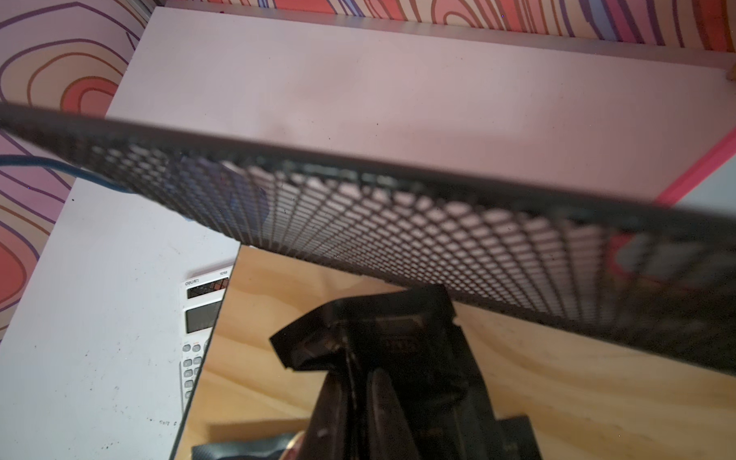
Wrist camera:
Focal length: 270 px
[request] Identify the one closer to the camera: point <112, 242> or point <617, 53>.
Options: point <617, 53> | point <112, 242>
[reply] point <617, 53>
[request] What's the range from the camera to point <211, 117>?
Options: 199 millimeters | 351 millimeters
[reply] 351 millimeters
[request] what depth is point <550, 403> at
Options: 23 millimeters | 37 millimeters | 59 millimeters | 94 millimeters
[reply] 94 millimeters
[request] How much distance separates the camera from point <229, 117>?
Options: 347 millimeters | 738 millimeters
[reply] 347 millimeters
